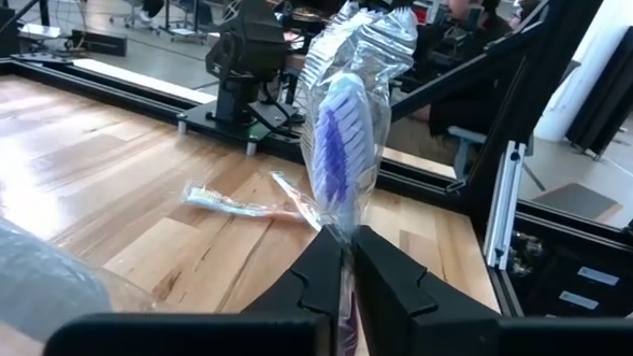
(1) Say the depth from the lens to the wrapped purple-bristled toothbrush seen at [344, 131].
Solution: 9.6 centimeters
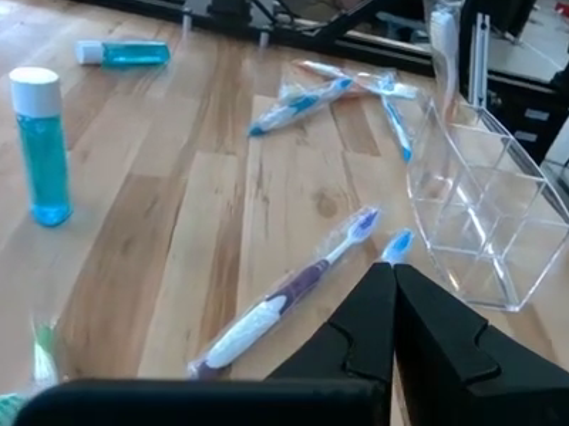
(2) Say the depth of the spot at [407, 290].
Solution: 8.7 centimeters
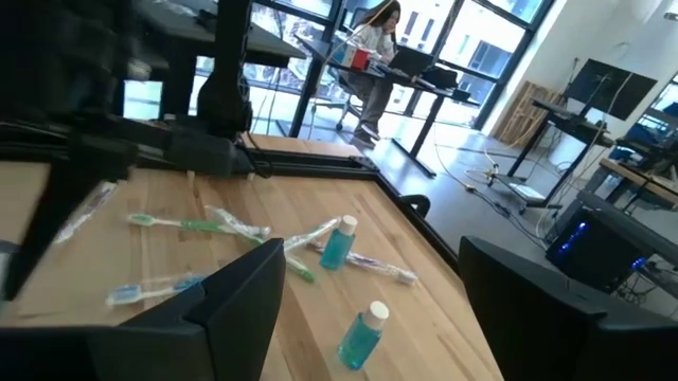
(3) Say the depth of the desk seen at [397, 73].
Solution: 267.0 centimeters
